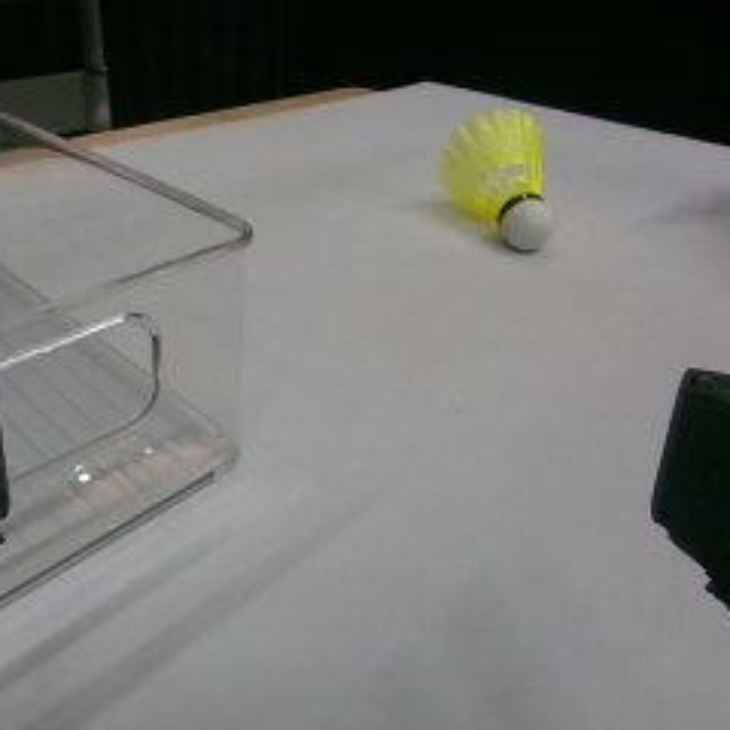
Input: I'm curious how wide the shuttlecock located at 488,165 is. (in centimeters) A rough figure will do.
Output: approx. 5 centimeters
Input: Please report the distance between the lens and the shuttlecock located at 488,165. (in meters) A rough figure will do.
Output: approx. 0.37 meters
